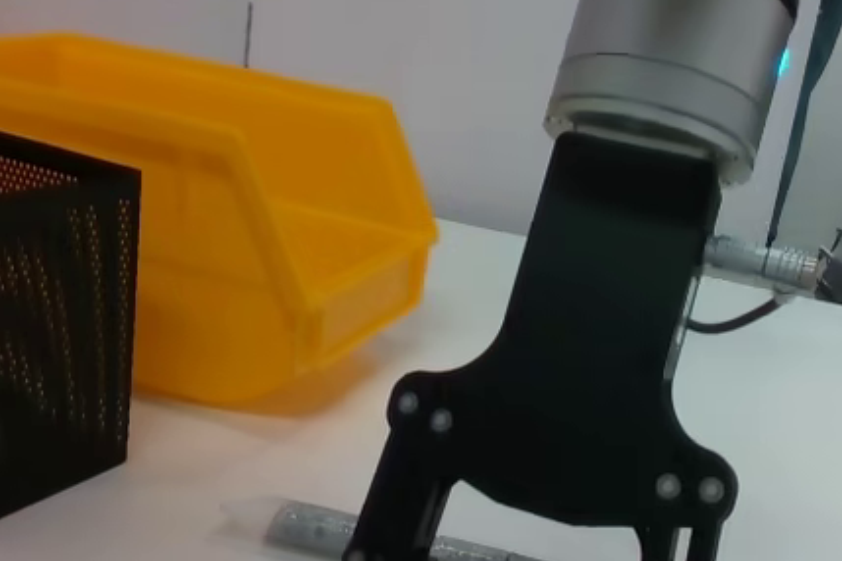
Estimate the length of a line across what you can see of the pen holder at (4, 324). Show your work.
True size: about 13.1 cm
Edge pixels: (23, 140), (23, 507)
Size in pixels = 507 - 140 = 367 px
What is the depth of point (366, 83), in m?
0.882
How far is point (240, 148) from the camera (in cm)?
44.4
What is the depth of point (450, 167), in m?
0.892
